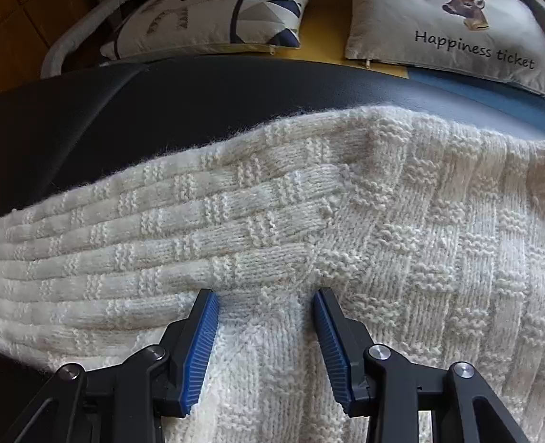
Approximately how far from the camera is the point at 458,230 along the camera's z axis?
11.3 centimetres

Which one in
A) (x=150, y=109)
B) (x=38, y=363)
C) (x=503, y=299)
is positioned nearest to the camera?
(x=503, y=299)

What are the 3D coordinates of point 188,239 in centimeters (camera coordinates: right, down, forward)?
(-4.0, 0.8, 13.5)

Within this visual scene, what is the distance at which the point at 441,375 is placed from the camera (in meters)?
0.067

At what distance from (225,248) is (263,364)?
0.053 m

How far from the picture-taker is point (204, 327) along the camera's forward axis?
0.097 m

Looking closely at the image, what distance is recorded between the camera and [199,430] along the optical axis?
92mm

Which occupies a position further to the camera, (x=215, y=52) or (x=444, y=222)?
(x=215, y=52)

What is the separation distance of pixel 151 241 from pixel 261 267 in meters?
0.059

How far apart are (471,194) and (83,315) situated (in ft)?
0.666

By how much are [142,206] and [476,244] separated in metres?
0.167

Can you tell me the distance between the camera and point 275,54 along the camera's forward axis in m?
0.510

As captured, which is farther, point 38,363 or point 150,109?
point 150,109

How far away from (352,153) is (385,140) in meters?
0.017

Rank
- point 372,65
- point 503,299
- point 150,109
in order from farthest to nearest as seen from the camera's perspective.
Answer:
point 372,65, point 150,109, point 503,299

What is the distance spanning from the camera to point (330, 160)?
13.4 cm

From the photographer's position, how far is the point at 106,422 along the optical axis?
5.5 centimetres

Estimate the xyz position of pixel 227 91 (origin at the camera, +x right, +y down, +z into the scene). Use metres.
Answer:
(-0.033, -0.096, 0.201)

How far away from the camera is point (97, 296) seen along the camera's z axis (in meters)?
0.129

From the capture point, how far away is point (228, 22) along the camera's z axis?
0.488m

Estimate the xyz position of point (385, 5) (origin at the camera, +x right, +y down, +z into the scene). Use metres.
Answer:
(0.227, -0.423, 0.431)

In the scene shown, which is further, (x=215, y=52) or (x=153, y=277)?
(x=215, y=52)

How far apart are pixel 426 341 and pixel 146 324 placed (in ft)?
0.400
